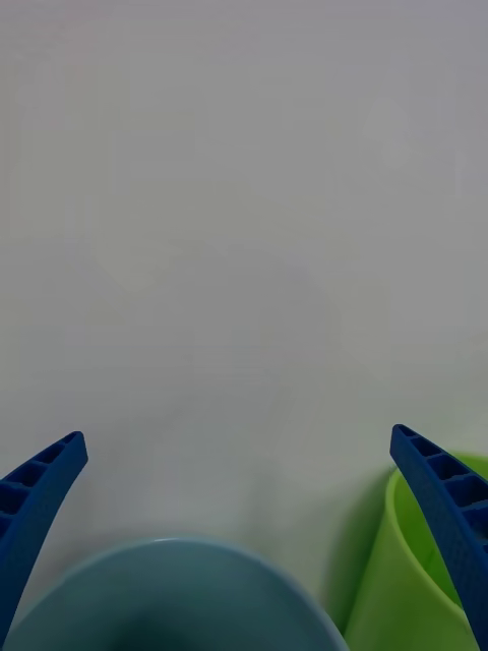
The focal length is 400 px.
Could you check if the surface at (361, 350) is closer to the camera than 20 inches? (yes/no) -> yes
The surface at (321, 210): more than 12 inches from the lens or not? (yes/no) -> no
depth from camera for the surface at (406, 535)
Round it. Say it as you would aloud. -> twelve inches
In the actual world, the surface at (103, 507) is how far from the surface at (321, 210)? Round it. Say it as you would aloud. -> eight inches
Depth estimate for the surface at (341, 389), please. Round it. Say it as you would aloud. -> ten inches
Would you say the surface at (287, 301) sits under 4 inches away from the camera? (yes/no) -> no
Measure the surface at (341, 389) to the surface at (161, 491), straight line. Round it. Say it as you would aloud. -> five inches
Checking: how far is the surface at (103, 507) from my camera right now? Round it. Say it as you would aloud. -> nine inches
